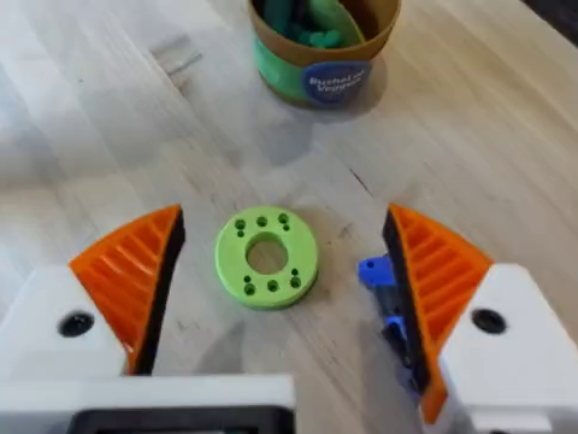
- So how far away from us is the surface at (284, 164) in this picture? Use meters.
- That's 0.413m.
- Estimate depth: the surface at (71, 141). Use meters.
- About 0.413m.
- Point to the bucket.
- (324, 54)
